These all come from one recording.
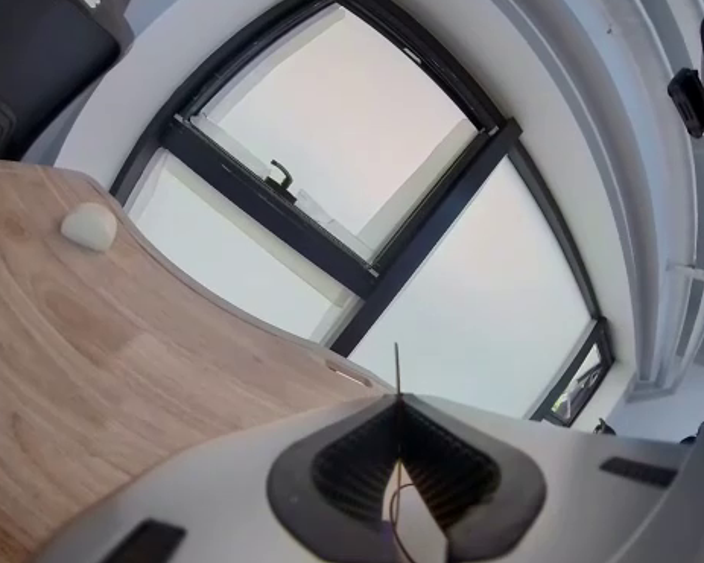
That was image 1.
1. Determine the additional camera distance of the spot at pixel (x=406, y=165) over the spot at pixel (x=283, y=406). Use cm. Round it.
47 cm
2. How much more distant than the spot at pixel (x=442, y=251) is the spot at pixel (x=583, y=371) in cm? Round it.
52 cm
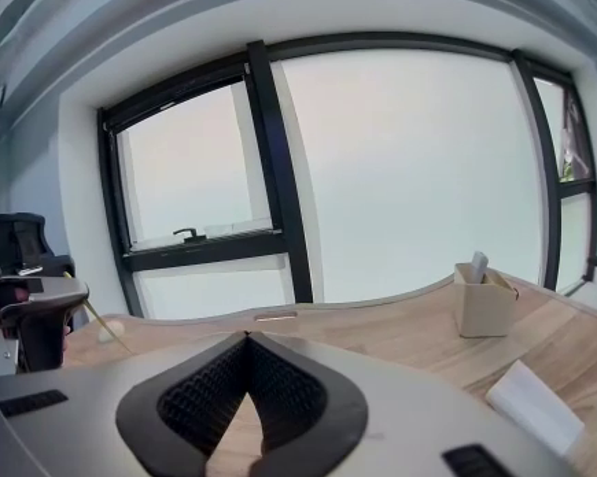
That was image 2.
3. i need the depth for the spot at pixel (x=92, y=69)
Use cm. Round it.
42 cm
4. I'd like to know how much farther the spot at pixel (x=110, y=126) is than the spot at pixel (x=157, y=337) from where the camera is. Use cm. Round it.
26 cm
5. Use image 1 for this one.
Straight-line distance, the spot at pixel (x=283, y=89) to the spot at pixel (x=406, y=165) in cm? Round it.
48 cm
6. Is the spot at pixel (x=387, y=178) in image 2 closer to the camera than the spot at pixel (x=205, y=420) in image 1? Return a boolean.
false
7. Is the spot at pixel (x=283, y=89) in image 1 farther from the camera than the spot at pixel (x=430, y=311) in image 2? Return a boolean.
true
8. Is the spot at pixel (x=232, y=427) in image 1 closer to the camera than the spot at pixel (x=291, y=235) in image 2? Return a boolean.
true
